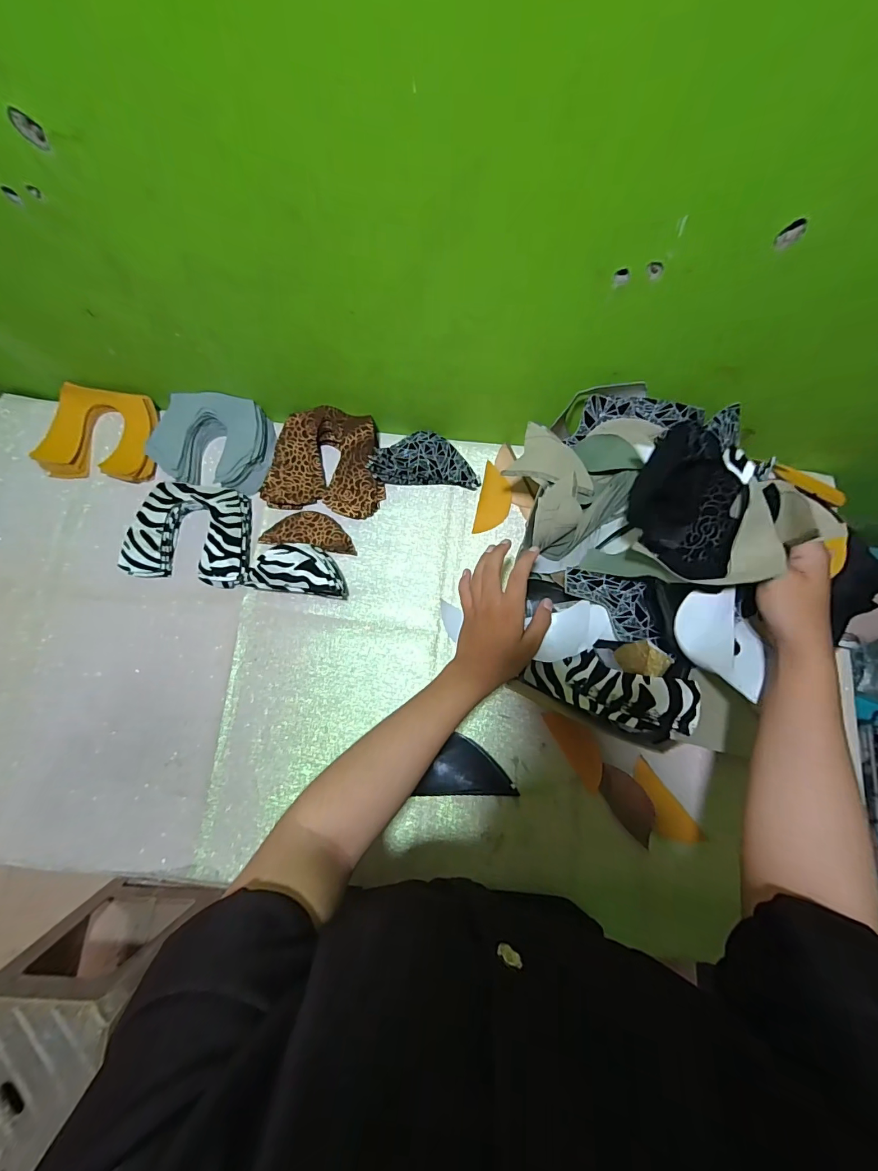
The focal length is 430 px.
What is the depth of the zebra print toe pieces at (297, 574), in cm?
56.1
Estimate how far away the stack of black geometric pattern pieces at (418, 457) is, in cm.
60.7
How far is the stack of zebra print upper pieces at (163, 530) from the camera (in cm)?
58.4
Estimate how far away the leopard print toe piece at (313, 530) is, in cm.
59.1
